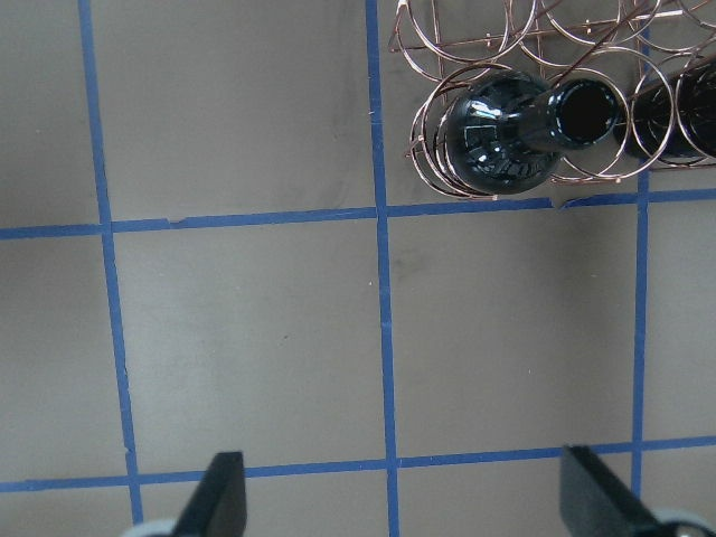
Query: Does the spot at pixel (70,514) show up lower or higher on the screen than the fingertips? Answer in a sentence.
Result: The spot at pixel (70,514) is lower in the picture.
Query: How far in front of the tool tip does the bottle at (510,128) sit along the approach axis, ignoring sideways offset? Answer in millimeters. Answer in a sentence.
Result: Only counting the approach direction, the bottle at (510,128) is forward of the fingertip plane by 124 mm.
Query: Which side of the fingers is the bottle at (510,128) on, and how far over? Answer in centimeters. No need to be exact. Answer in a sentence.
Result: The side offset from the fingertips to the bottle at (510,128) works out to 7 cm right.
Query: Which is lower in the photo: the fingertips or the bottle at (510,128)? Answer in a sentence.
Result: In the photo, the fingertips appear lower than the bottle at (510,128).
